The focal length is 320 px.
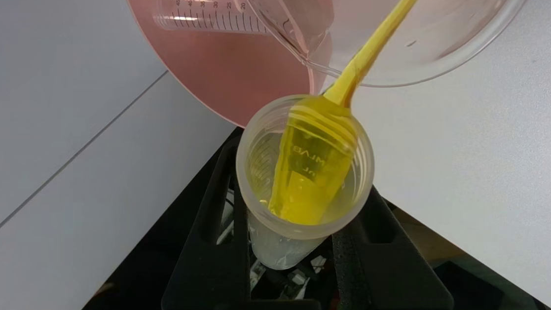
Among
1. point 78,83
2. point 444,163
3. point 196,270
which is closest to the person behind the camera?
point 196,270

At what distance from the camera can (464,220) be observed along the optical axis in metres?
0.32

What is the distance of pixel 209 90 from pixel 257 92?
0.133 feet

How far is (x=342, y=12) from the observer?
0.22 m

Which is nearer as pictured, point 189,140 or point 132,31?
point 132,31

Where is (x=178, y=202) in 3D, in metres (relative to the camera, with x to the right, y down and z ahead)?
(-0.232, 0.113, 0.745)

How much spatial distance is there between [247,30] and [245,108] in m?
0.07

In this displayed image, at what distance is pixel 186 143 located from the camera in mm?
597

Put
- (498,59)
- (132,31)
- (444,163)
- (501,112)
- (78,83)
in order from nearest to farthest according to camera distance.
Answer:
(498,59) → (501,112) → (444,163) → (78,83) → (132,31)

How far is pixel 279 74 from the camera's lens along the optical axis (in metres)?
0.26

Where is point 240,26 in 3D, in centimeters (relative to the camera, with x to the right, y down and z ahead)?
(-2.4, -8.5, 21.1)

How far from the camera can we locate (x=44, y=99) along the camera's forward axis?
0.28m

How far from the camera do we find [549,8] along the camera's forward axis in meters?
0.16

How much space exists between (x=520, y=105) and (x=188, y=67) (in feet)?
0.77

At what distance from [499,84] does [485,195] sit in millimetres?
119

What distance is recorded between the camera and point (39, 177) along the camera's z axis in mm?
320

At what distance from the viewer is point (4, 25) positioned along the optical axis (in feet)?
0.70

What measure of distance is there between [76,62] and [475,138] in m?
0.34

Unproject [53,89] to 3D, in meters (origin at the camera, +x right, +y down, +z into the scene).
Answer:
(-0.202, -0.059, 0.277)

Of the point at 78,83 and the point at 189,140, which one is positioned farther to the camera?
the point at 189,140

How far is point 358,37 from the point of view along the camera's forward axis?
231 millimetres

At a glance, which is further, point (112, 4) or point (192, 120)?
point (192, 120)

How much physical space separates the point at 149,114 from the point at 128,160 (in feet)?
0.25
